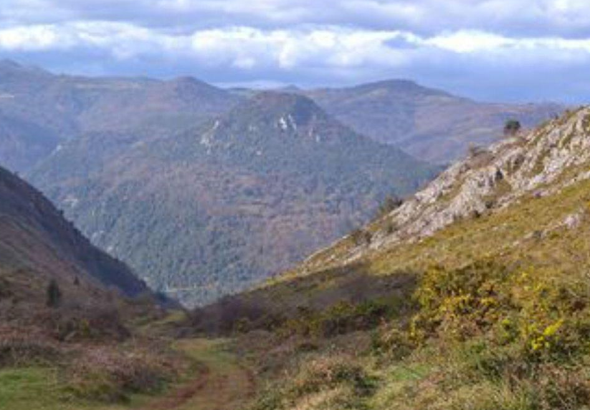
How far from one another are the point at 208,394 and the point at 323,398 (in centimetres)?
1577

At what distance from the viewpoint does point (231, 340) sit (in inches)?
2659

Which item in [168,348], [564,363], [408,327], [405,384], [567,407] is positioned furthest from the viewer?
[168,348]

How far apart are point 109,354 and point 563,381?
27780mm

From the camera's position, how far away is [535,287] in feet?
61.9

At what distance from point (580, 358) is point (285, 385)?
1092 centimetres

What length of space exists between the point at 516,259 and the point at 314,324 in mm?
15400

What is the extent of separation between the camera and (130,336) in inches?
2421

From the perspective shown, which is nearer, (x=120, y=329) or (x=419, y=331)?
(x=419, y=331)

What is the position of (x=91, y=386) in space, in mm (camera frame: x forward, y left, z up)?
(30021, 7292, -6516)

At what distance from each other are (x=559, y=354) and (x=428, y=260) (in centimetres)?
5802

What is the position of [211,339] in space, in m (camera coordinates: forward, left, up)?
(74.88, 7.47, -12.05)

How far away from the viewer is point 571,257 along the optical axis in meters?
29.8

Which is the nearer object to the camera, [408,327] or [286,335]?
[408,327]

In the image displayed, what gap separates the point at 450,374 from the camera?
17.4 meters

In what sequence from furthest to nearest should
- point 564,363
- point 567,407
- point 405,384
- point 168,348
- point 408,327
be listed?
1. point 168,348
2. point 408,327
3. point 405,384
4. point 564,363
5. point 567,407

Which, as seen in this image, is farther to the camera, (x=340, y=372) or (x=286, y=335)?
(x=286, y=335)

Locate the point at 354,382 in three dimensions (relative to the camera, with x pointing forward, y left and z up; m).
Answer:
(21.39, -1.52, -4.58)

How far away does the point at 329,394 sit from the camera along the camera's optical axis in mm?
20042

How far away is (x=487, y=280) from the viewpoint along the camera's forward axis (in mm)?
26207

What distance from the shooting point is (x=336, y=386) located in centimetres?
2139

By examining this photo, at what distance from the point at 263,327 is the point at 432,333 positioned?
51254 mm

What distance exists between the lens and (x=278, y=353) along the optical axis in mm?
48847
